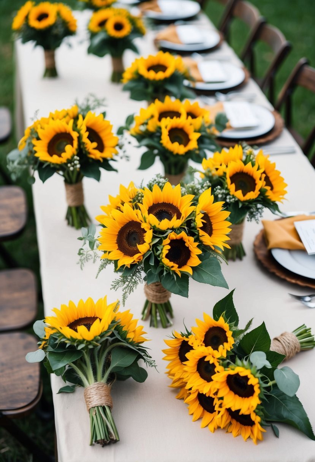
Of the two, the large sunflower bouquet seen at x=238, y=374 and point x=47, y=250, which is closest to the camera? Answer: large sunflower bouquet seen at x=238, y=374
Camera-to-white dinner plate seen at x=201, y=46 range? Answer in m. Number only. Answer: 3.22
Let me know the depth of the white place card seen at x=240, y=115. Answer in m. Number only. Answer: 2.59
How far into the scene is point x=71, y=260, counting from the camera? Answer in m. Number only. Answer: 2.11
Please report the distance between the lens and point x=261, y=164. Answer in m. Number only. Answer: 1.94
Could you estimate how far point x=204, y=118 is from the camera? Answer in m. Number only. Answer: 2.16
